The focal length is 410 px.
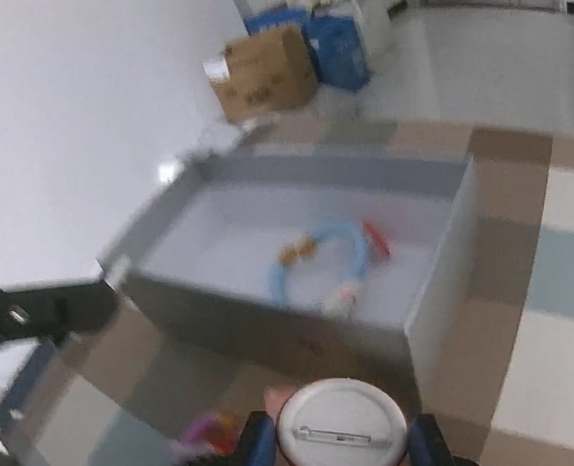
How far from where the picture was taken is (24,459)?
0.214 m

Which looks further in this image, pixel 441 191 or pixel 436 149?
pixel 436 149

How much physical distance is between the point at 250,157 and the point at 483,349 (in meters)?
0.167

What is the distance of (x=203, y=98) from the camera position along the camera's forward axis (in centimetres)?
123.5

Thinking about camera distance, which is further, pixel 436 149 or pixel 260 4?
pixel 260 4

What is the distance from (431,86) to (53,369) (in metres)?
1.387

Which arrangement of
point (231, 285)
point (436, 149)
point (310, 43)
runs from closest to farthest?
point (231, 285), point (436, 149), point (310, 43)

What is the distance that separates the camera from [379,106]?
1302 mm

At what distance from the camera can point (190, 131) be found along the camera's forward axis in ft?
3.996

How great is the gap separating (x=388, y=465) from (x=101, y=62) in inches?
44.84

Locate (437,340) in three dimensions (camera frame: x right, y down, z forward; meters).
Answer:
(0.059, 0.042, 0.151)

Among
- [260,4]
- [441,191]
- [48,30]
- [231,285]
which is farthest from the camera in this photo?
[260,4]

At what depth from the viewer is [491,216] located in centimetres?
22.1

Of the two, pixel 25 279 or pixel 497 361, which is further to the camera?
pixel 25 279

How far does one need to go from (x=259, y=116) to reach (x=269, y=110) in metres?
0.039

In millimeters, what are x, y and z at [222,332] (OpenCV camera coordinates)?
(-31, 46, 191)

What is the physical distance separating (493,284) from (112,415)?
0.228m

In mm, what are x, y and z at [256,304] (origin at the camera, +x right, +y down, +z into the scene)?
(-11, 26, 149)

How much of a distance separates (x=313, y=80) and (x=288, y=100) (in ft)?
0.424

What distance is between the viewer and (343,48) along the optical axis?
129.6 centimetres

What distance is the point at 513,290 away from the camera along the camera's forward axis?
0.584ft

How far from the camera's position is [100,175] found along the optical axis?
1.022 meters

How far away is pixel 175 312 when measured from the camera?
0.206m
